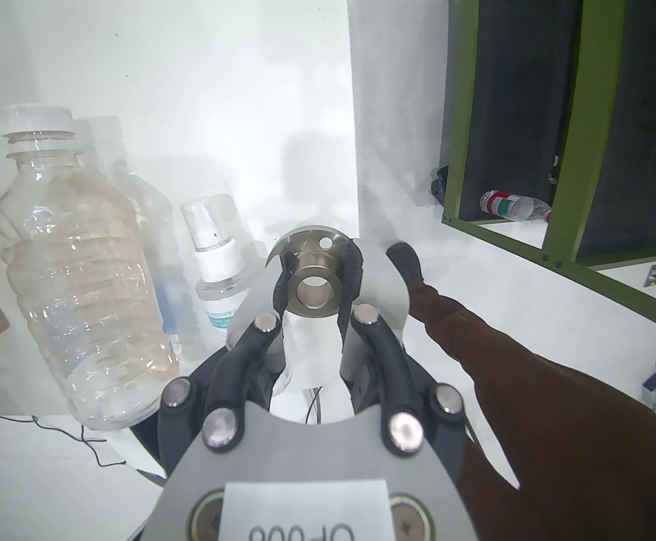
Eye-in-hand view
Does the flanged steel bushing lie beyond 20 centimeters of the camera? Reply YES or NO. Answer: NO
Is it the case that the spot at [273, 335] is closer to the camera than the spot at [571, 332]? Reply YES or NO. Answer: YES
